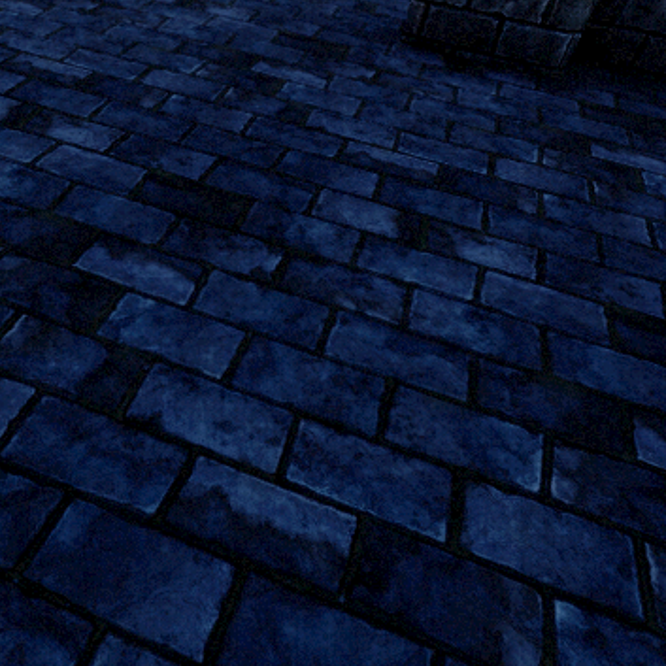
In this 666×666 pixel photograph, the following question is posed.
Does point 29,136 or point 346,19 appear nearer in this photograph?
point 29,136

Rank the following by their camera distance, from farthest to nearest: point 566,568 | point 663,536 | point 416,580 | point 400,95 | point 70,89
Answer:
point 400,95, point 70,89, point 663,536, point 566,568, point 416,580

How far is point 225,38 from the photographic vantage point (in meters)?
2.83

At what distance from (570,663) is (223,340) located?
945 millimetres

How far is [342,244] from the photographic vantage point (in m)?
1.90

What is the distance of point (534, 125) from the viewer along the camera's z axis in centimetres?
272

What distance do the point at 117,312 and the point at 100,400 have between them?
0.28 meters

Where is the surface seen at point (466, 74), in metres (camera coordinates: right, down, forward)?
(0.64, -1.29, 3.00)

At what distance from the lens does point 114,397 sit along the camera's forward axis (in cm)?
136

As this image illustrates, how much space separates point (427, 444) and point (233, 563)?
525 millimetres

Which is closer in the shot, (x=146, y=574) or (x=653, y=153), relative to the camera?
(x=146, y=574)

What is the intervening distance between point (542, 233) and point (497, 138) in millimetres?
633

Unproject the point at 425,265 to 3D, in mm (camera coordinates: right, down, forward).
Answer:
(270, -220, 1915)

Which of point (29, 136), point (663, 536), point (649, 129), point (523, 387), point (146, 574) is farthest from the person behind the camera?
point (649, 129)

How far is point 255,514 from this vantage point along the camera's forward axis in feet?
4.14

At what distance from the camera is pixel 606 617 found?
130 cm

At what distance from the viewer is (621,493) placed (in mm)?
1505

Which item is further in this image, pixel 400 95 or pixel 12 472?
pixel 400 95

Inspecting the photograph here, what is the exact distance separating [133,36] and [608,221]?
2211 millimetres

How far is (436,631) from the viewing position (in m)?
1.21

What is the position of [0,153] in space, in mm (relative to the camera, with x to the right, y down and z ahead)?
(-1143, -616, 1871)

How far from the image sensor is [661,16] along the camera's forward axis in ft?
10.2

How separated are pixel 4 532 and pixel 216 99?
1.87 metres
